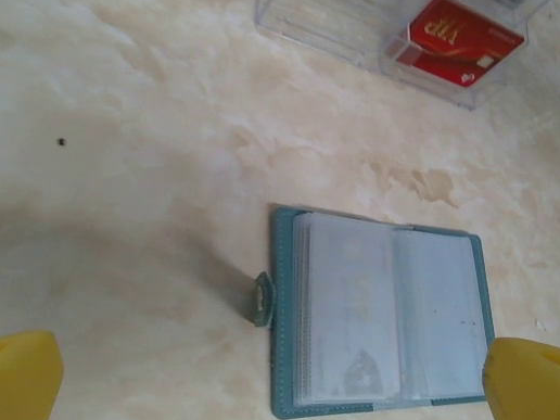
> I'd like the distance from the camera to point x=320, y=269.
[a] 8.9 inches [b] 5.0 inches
[a]
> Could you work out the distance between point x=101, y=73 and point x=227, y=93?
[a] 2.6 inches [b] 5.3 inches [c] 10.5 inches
[a]
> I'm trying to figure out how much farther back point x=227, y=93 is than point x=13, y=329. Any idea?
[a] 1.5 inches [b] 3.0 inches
[b]
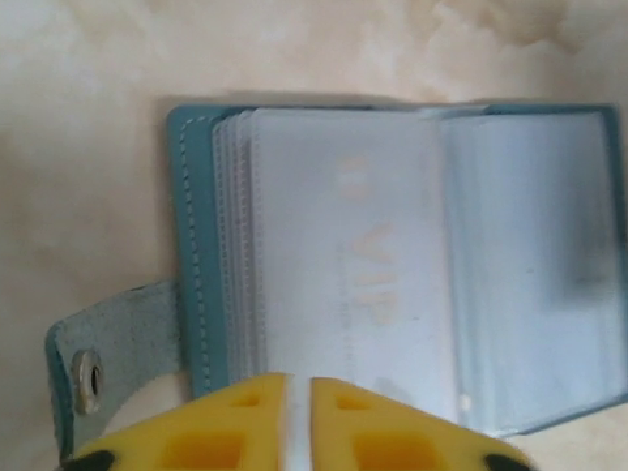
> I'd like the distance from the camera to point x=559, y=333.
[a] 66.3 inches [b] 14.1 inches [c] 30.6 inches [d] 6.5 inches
[d]
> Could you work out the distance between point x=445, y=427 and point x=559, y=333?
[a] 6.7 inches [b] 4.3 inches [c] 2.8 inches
[b]
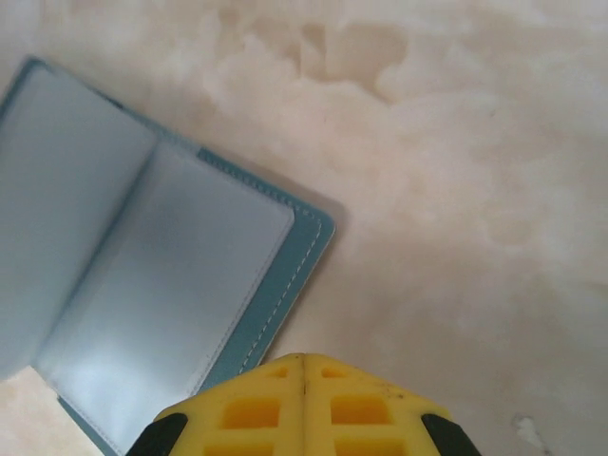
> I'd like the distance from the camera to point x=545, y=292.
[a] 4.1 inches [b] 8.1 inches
[a]
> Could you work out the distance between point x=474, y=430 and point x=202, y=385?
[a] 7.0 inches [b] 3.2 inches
[b]
